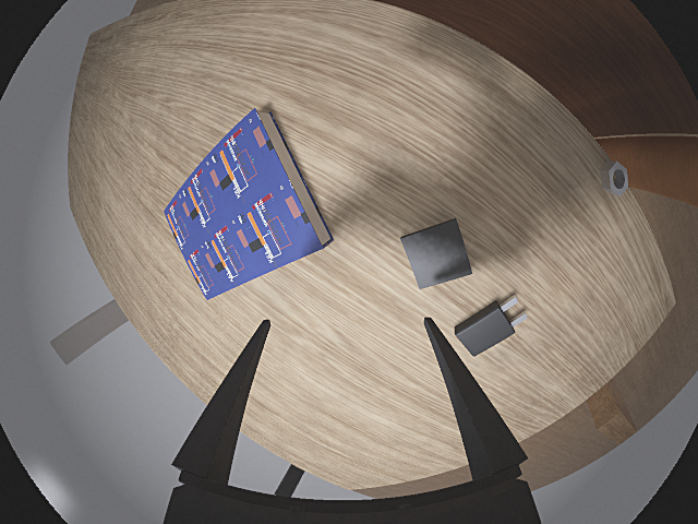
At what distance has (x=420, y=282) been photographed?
19.4 centimetres

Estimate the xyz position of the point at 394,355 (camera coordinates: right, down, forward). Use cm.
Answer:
(4.9, 10.0, 24.0)

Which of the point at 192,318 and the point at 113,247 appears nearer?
the point at 192,318

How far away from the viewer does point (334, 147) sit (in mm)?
181

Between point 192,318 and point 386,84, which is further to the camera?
point 192,318

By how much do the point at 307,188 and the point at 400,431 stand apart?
35.8 cm

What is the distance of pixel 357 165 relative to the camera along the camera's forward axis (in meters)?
0.181

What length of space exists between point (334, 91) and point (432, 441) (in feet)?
1.526

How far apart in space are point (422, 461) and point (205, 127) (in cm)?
61.7

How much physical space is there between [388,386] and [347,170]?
24.5 centimetres

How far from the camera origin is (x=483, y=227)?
0.546ft

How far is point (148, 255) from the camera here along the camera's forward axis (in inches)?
13.70

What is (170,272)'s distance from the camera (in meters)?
0.332

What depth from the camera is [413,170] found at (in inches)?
6.64

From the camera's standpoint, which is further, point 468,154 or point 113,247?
point 113,247

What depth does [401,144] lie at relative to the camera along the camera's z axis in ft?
0.537

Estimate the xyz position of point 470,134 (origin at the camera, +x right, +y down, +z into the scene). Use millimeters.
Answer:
(90, -94, 144)
